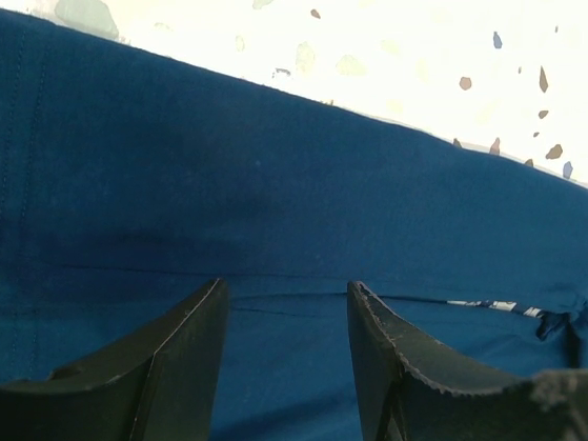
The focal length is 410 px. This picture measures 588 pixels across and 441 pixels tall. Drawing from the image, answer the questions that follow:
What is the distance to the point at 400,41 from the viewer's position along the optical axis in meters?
0.201

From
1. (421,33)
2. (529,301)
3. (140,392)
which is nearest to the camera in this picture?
(140,392)

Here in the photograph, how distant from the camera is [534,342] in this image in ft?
1.070

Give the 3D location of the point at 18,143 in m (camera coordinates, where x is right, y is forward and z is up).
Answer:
(-0.091, 0.138, 0.025)

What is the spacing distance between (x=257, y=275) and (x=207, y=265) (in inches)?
1.00

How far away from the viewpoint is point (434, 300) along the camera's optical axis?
0.869ft

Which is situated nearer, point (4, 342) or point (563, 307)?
point (4, 342)

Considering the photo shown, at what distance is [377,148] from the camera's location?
20.5cm

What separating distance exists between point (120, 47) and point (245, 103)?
50 millimetres

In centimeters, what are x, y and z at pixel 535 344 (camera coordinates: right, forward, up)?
(20.2, 33.2, -10.4)

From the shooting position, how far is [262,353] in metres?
0.213

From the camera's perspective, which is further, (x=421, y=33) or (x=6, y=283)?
(x=421, y=33)

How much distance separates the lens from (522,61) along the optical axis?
243mm

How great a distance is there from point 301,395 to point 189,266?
110mm

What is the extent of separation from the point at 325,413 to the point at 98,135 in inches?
7.84

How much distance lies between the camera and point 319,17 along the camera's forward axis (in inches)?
7.05

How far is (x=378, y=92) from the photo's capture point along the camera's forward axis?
0.204 metres

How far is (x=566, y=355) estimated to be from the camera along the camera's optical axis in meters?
0.358

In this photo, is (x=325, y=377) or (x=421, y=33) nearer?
(x=421, y=33)

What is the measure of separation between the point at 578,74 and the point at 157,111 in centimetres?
27.8

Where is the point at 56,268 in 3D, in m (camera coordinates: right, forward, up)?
(-0.088, 0.154, -0.018)

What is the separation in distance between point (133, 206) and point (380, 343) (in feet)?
0.371

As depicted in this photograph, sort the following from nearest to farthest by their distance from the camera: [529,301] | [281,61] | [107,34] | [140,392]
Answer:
[140,392] < [107,34] < [281,61] < [529,301]
